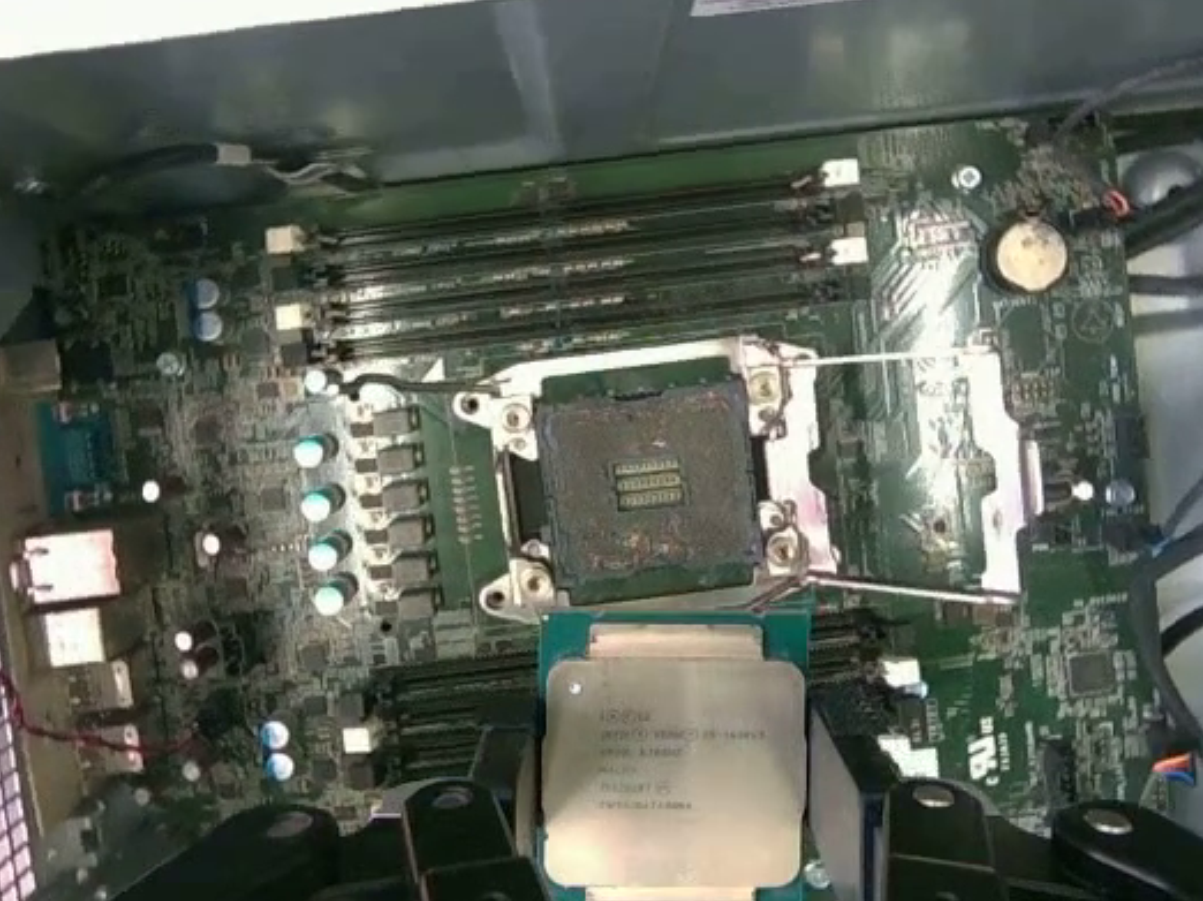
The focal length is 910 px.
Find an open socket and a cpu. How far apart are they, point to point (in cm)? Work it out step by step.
Open socket: pixel (641, 485), depth ~ 25.9 cm
Cpu: pixel (669, 752), depth ~ 14.4 cm
Gap in the image plane ~ 2.9 cm
Depth gap = 25.9 - 14.4 = 11.5 cm
Straight-line distance = sqrt(gap in the image plane**2 + depth gap**2) = sqrt(2.9**2 + 11.5**2) = 11.9 cm
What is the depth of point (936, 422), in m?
0.262
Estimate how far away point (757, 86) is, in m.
0.206
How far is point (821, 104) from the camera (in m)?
0.232
